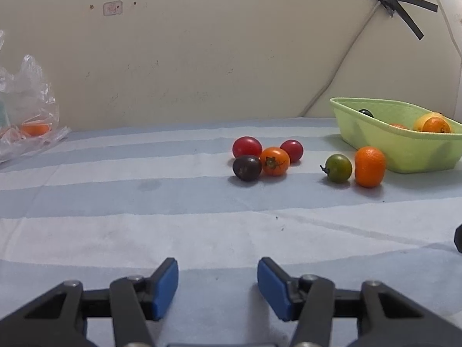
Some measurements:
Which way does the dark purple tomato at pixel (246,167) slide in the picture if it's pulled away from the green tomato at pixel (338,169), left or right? left
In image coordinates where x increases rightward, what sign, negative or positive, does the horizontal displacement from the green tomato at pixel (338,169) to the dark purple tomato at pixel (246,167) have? negative
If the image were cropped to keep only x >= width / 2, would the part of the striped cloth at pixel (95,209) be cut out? yes
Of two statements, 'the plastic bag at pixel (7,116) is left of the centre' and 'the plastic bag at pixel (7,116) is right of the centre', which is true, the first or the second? the first
